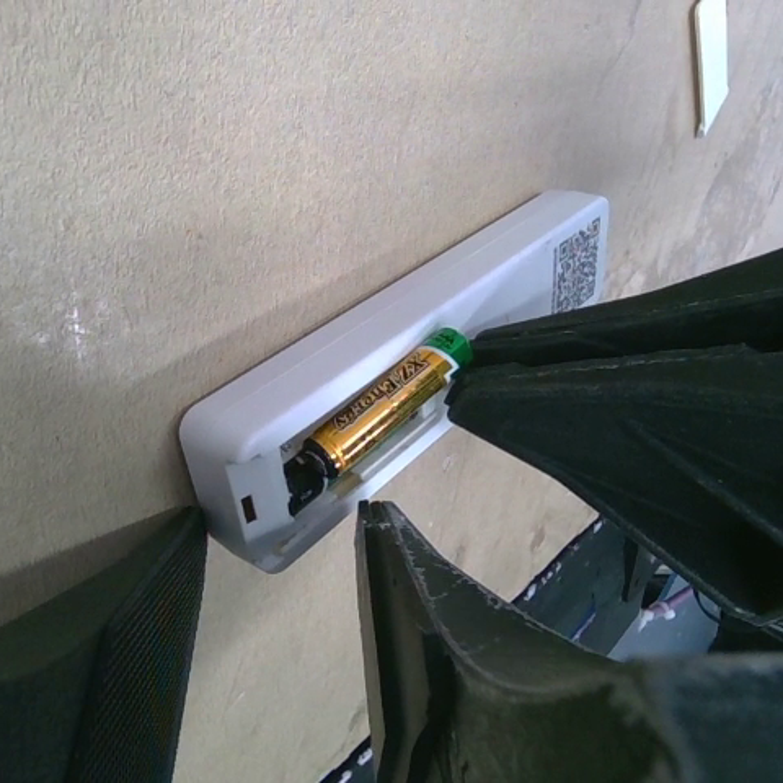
Going sideways from the left border of the picture to the small flat white cover strip at 708,62, would the path cross the white remote control at 475,278's horizontal position?
A) yes B) no
A
If only the right half of the picture were kept, would the small flat white cover strip at 708,62 be cropped out?
A) no B) yes
A
Turn the image a quarter turn anticlockwise: which of the white remote control at 475,278 or the small flat white cover strip at 708,62 is then nearer the right-hand edge?
A) the white remote control B) the small flat white cover strip
A
